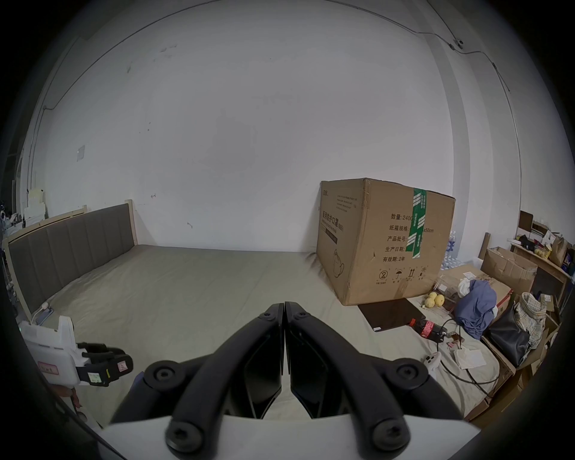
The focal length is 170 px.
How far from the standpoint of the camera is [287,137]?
1010 mm

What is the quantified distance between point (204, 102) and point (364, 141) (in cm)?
118.8

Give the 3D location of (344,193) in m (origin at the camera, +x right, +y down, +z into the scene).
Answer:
(0.245, -0.159, 0.692)

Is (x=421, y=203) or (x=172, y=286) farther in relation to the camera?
(x=172, y=286)

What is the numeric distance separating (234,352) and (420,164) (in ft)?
5.42

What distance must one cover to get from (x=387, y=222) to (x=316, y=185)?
25.33 inches

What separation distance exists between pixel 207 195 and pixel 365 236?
1.01 meters

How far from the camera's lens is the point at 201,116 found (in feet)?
3.03

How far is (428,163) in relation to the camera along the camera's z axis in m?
1.08

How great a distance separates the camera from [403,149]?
3.438ft

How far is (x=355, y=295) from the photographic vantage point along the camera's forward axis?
623mm

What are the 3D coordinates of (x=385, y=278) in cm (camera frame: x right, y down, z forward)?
(40.1, 19.4, 60.4)

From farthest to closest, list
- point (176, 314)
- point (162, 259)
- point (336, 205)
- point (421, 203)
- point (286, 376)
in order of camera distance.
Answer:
point (162, 259) > point (336, 205) > point (421, 203) > point (176, 314) > point (286, 376)

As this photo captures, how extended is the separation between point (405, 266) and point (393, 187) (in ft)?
1.11

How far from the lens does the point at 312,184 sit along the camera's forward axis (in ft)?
3.61

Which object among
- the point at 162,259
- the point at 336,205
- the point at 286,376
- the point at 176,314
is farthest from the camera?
the point at 162,259

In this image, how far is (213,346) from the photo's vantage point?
0.40m

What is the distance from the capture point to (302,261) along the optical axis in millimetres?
1037

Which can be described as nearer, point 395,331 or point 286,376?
point 286,376

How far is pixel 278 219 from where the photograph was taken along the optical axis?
1.15 meters

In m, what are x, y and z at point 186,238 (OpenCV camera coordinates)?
(-0.763, 0.063, 1.138)

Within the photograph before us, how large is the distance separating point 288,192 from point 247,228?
371 millimetres

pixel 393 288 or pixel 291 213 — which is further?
pixel 291 213
